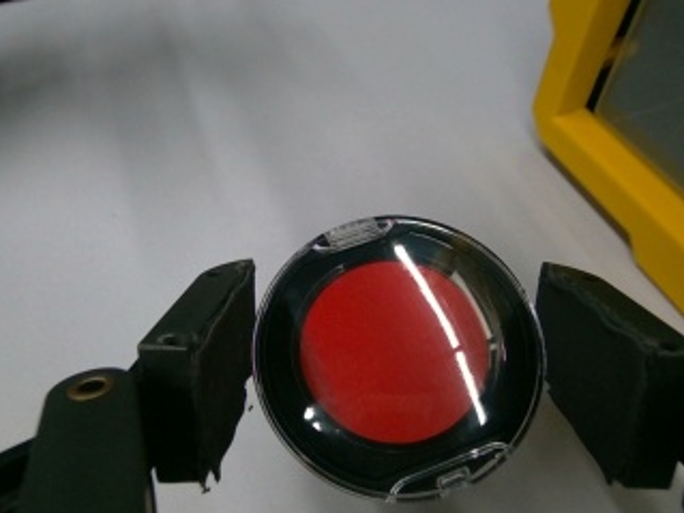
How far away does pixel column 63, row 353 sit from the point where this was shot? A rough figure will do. Approx. 171 millimeters
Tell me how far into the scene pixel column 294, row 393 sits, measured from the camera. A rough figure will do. Approx. 81 millimeters
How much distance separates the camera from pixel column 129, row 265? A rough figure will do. Approx. 193 millimeters
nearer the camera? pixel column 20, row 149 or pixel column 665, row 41 Pixel column 665, row 41
